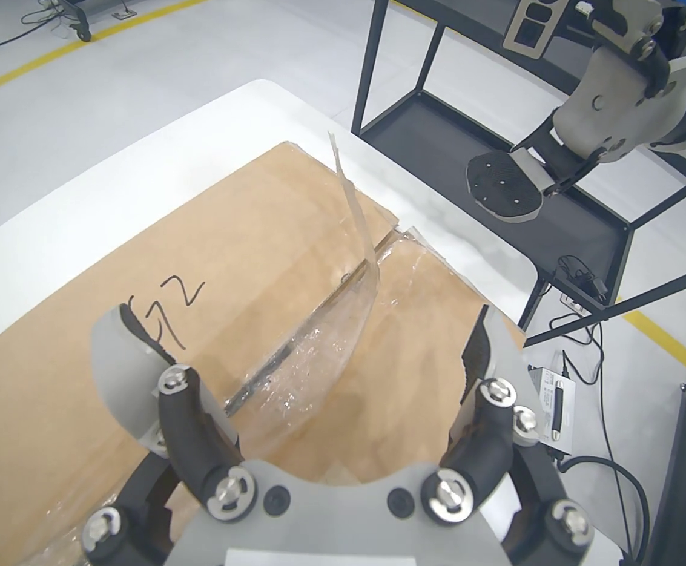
Can you tell how far the spot at (69, 364) is from the camera (inches)? 5.5 inches
What's the depth of the spot at (300, 171) in this frame (inches)? 8.9 inches
Depth estimate for the spot at (137, 39), please. [inches] 62.4 inches
What's the camera depth reading for the spot at (159, 51) (inches)? 61.3 inches
How far is the spot at (245, 208) from where the picture was taken (inches)? 8.0 inches
